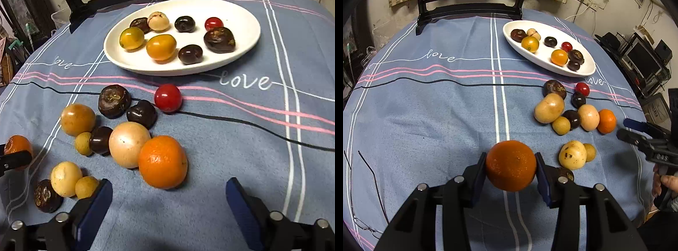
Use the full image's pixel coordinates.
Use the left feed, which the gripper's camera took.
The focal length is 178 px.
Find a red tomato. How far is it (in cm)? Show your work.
Pixel: (168, 97)
Opposite edges: (157, 89), (180, 108)
Span in pixels = √((180 − 157)² + (108 − 89)²) = 30 px
Actual span ≈ 3.2 cm
Distance from the camera = focal length × actual span / span in pixels = 178 × 3.2 / 30 = 19.0 cm
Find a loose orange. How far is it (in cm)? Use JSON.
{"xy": [163, 162], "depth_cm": 13.3}
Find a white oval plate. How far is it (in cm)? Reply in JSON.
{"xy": [245, 23], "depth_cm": 23.6}
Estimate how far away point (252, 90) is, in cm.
19.0
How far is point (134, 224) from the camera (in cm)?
14.3
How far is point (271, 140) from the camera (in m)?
0.15
